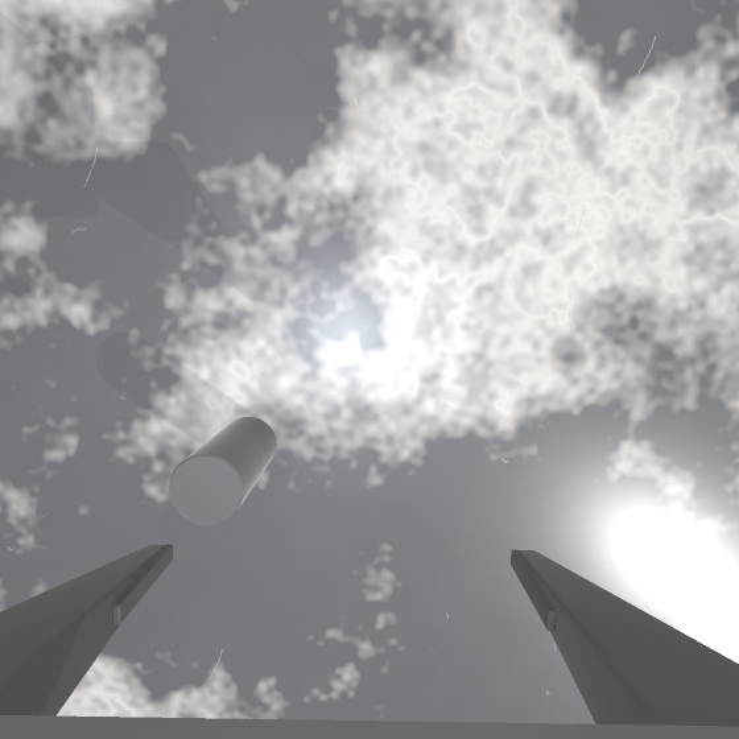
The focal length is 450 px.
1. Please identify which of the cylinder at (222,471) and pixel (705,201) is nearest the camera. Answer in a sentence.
Comparing the cylinder at (222,471) and pixel (705,201), the smaller distance from the camera belongs to the cylinder at (222,471).
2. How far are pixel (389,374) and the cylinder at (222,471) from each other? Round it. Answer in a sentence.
Going straight from pixel (389,374) to the cylinder at (222,471) covers 8 centimetres.
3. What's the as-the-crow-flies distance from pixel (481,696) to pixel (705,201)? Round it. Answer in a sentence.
The straight-line distance between pixel (481,696) and pixel (705,201) is 24 centimetres.
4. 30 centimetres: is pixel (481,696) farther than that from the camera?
nope
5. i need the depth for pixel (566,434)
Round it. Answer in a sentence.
Judging by eye, pixel (566,434) is 20 centimetres from the camera.
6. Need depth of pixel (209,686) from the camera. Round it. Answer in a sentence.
From the viewpoint of this photo, pixel (209,686) is 21 centimetres away.
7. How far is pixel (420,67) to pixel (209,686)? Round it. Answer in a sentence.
The segment joining pixel (420,67) and pixel (209,686) has a length of 29 centimetres.
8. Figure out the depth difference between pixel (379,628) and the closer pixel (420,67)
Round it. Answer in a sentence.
Measured from the camera, pixel (379,628) sits behind pixel (420,67) by 3 centimetres.
